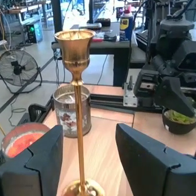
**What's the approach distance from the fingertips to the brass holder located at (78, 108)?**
7.5 cm

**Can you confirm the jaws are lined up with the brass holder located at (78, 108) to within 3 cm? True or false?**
True

